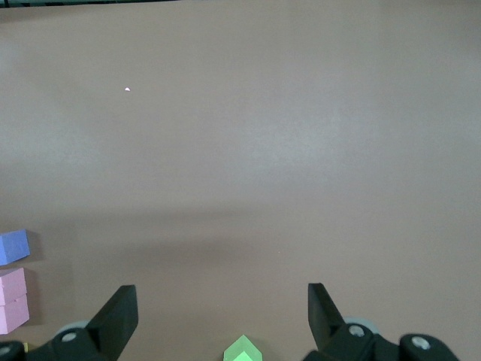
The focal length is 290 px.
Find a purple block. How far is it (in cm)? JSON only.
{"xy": [12, 278], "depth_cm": 62.3}
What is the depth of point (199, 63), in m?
0.619
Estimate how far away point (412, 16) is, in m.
0.598
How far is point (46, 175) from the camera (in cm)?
64.0
